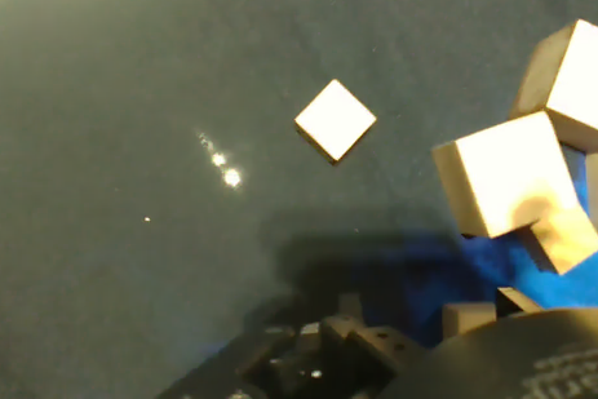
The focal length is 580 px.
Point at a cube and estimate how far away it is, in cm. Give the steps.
Location: (335, 120)
Edges: (314, 142), (356, 98)
Size in the image = sqrt((356 - 314)^2 + (142 - 98)^2) = 61 px
Real size: about 3.3 cm
Depth = focal length * real size / size in the image = 580 * 3.3 / 61 = 31.4 cm
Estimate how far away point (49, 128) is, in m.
0.312
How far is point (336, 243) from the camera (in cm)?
33.0
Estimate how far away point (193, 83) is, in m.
0.326
